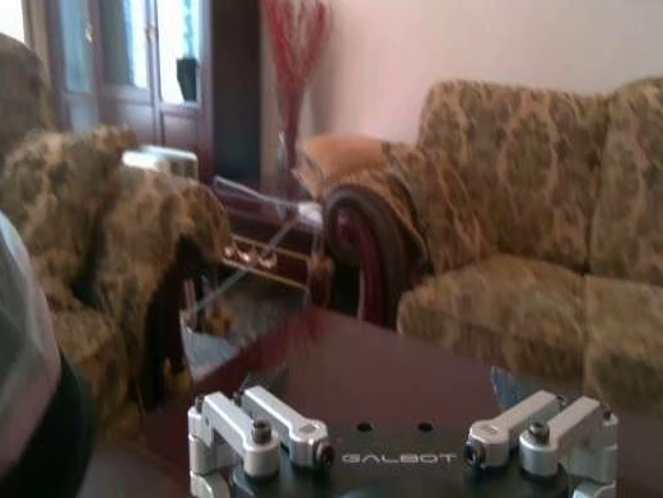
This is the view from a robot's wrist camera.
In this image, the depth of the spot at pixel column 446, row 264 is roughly 141 cm.
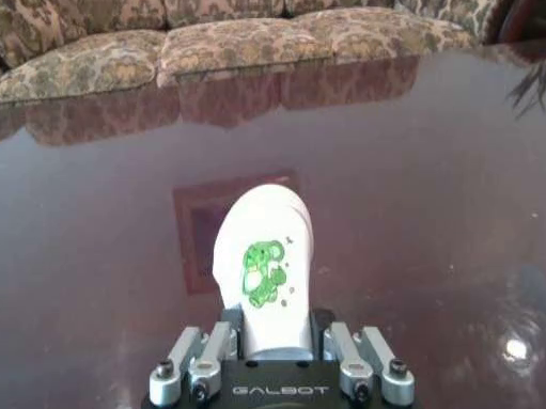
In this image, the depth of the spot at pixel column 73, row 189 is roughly 45 cm.
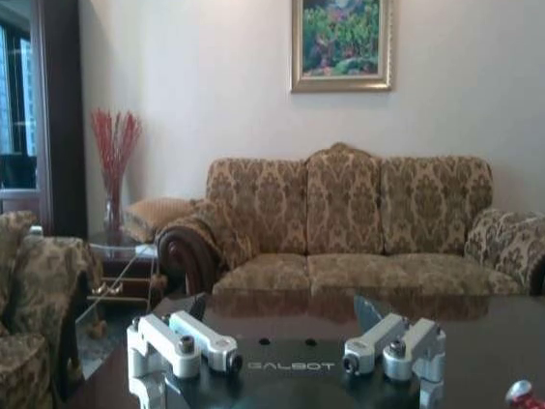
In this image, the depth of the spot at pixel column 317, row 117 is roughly 264 cm.
